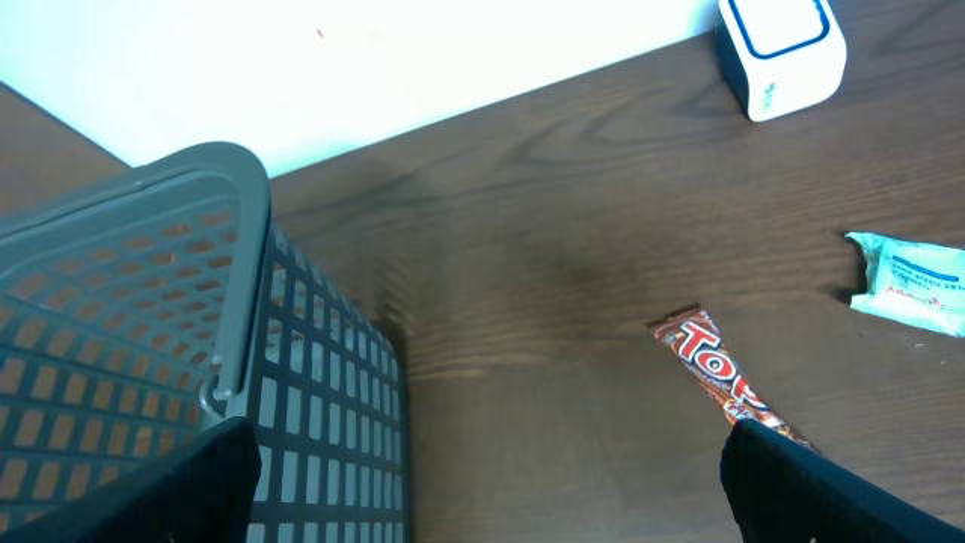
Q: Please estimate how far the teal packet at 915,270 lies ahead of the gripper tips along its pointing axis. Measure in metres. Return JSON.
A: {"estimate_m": 0.273}
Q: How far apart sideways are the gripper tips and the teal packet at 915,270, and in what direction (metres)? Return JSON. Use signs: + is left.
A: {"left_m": -0.339}
